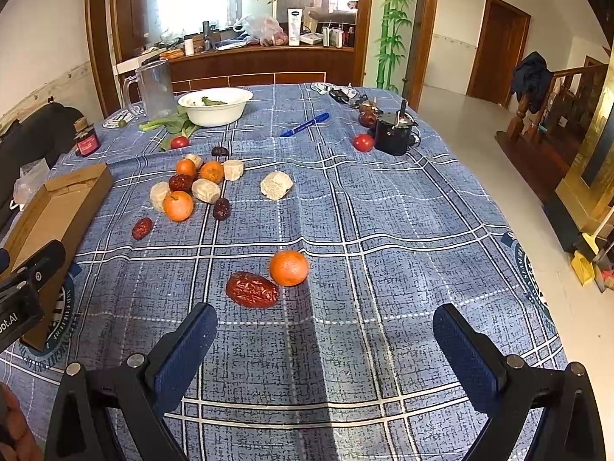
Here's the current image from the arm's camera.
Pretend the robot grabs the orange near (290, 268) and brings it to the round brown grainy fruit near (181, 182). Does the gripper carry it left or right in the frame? Left
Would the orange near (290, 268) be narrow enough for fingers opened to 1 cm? No
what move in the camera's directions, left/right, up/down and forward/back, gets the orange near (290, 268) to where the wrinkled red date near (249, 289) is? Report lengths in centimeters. Left: 3.2 cm, down: 1.6 cm, back: 0.9 cm
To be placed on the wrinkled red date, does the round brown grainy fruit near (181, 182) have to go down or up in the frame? Down
